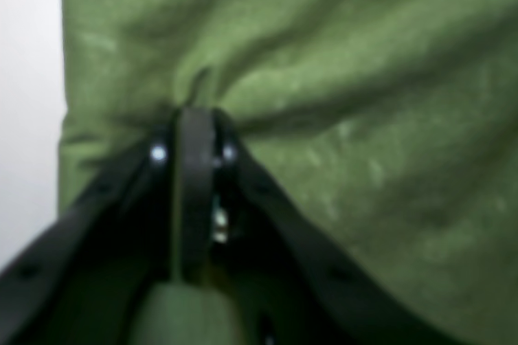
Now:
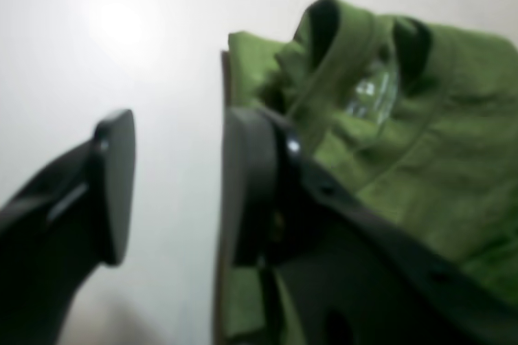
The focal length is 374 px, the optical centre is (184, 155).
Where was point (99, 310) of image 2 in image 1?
out of view
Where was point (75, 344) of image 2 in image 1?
out of view
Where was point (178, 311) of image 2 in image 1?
out of view
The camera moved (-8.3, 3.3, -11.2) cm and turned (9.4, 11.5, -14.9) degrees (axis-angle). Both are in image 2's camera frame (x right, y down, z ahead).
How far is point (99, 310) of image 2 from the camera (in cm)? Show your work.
Same point in image 1: out of view, so can't triangulate
Depth by eye ≈ 18.2 cm
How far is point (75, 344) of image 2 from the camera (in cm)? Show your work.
Same point in image 1: out of view, so can't triangulate
Depth by eye ≈ 17.6 cm
